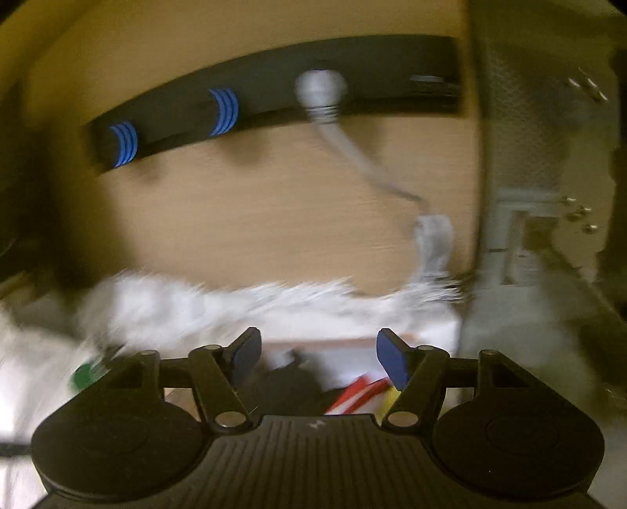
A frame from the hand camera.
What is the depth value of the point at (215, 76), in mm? Maybe 247mm.
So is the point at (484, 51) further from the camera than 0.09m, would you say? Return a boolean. True
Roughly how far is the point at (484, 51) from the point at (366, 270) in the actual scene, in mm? ~281mm
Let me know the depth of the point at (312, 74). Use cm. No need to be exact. 21cm, roughly.
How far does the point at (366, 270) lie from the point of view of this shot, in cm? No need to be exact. The camera is 36cm from the point at (366, 270).
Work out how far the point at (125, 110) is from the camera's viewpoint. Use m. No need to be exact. It's roughly 0.27m from the lens.
